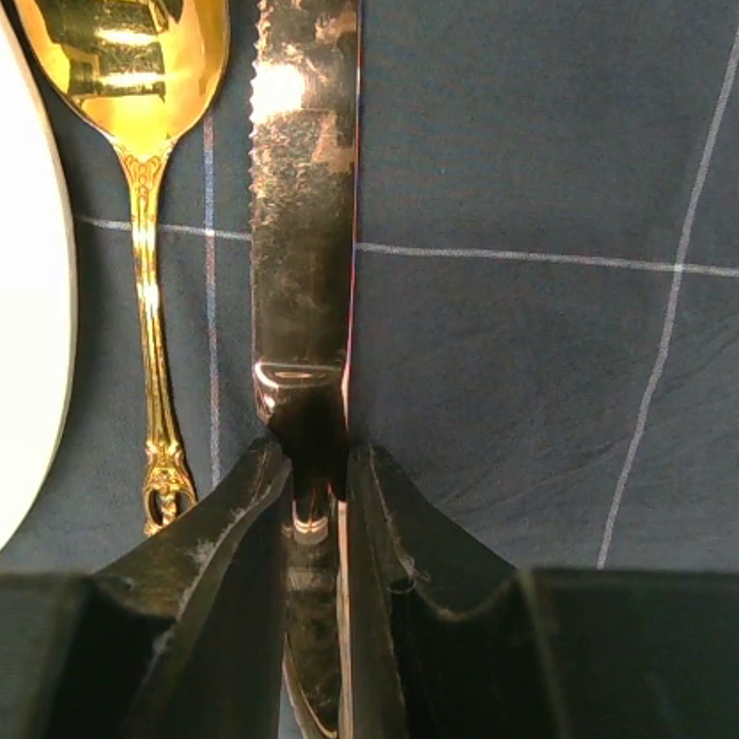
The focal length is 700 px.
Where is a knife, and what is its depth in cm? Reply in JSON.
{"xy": [307, 66], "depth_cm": 11.8}
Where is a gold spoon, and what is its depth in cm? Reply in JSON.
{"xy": [126, 27], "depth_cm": 10.6}
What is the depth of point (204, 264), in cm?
13.5
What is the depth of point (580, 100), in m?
0.118
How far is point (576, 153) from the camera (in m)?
0.121
